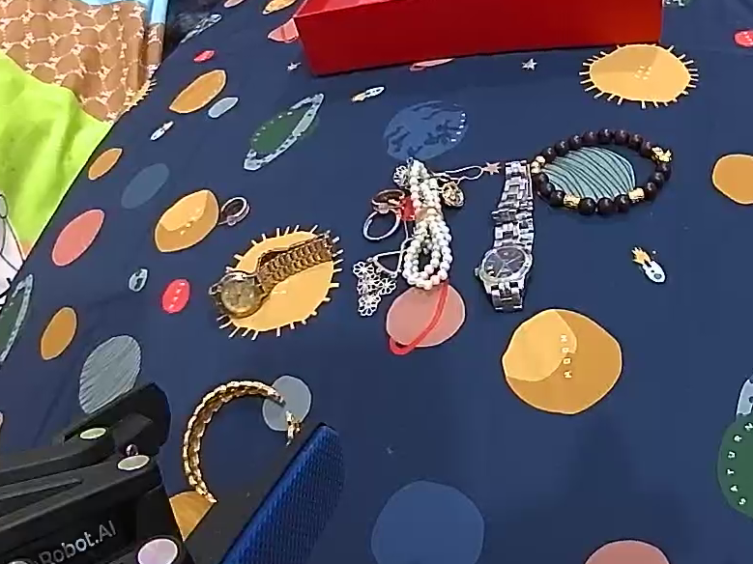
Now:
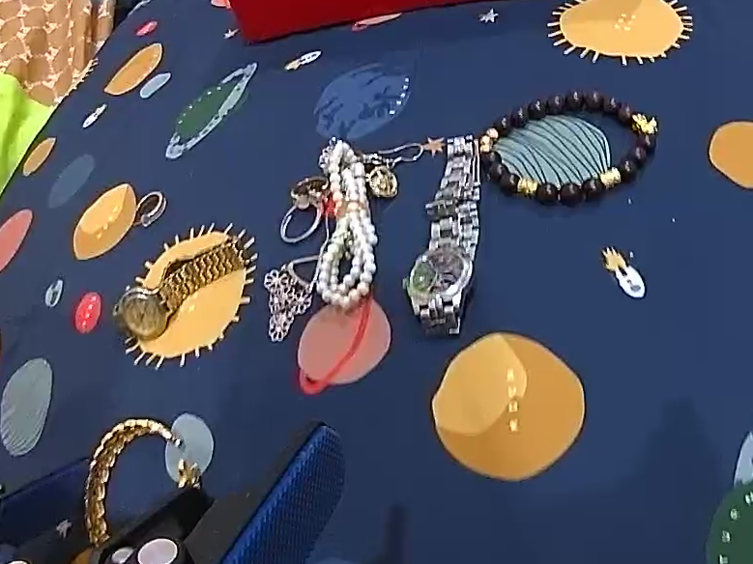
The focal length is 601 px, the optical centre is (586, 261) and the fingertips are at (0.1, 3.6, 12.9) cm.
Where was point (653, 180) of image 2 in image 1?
[670, 197]
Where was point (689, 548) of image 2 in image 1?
[703, 464]
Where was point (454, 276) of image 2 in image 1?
[518, 265]
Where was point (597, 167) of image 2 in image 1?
[625, 187]
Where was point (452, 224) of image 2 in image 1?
[513, 228]
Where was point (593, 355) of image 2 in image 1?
[627, 325]
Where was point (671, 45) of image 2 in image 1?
[681, 93]
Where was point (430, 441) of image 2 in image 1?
[501, 387]
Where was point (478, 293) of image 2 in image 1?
[535, 279]
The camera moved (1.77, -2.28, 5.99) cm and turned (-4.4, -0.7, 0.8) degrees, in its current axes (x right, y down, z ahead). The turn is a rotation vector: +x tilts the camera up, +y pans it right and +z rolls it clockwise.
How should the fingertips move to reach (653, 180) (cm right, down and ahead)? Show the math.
In image 1: (670, 197)
Lens distortion: small
Corrected for the turn = (670, 197) rotated by (4.4, 0.7, -0.8) degrees = (677, 148)
Parallax in y = 148 - 180 = -32 px
Pixels from centre = 148 - 261 = -113 px
Depth = (focal length * move down - pixels from centre * move ahead) / parallax = (601 * (-2.28) - (-113) * 5.99) / (-32) = (-1370.28 - (-676.87)) / (-32) = -693.41 / (-32) = 21.7 cm
Right of the camera = (x - centre x) * depth / focal length = (653 - 586) * 21.7 / 601 = 2.4 cm
Down from the camera = (y - centre y) * depth / focal length = (180 - 261) * 21.7 / 601 = -2.9 cm
Offset = (right, down, depth) - fingertips = (2.4, -2.9, 21.7) - (0.1, 3.6, 12.9) = (2.3, -6.5, 8.8) cm
Between the fingers? no
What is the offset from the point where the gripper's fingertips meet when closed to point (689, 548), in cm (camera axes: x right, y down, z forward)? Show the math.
In image 1: (703, 464)
Lens distortion: too large to triangulate
Depth by eye ~ 15.1 cm
Right of the camera ~ 2.9 cm
Down from the camera ~ 7.9 cm
Offset = (right, down, depth) - fingertips = (2.9, 7.9, 15.1) - (0.1, 3.6, 12.9) = (2.8, 4.3, 2.2) cm
Between the fingers? no
